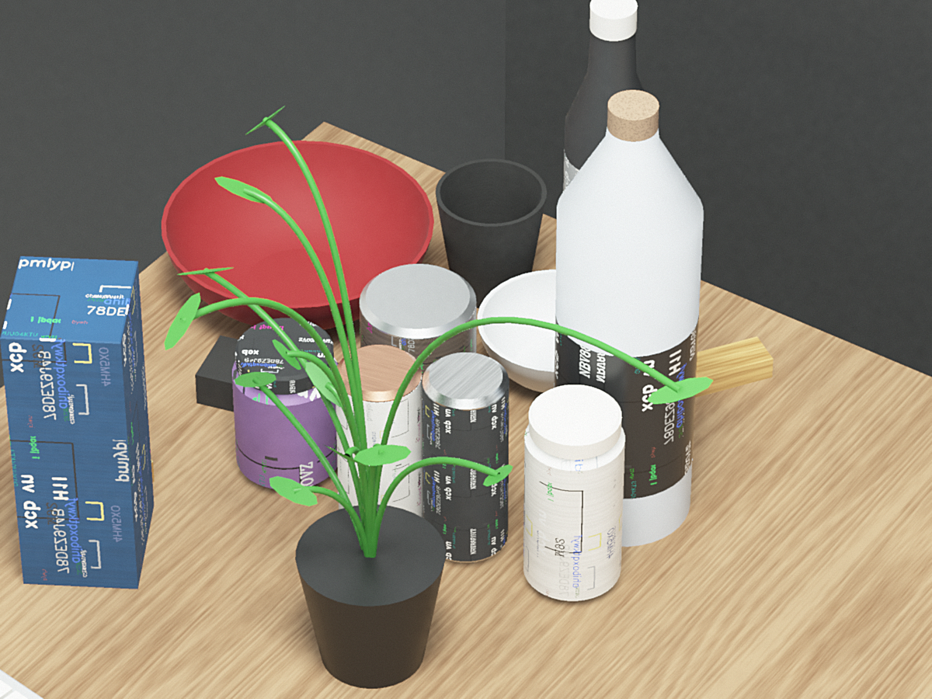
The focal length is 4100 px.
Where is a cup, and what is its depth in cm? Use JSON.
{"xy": [490, 221], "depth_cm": 277.6}
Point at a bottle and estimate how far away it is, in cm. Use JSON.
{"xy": [634, 304], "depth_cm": 244.9}
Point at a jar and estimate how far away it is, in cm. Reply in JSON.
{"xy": [266, 423], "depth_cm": 257.4}
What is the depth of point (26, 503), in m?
2.504
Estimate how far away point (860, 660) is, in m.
2.494
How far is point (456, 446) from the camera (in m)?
2.496
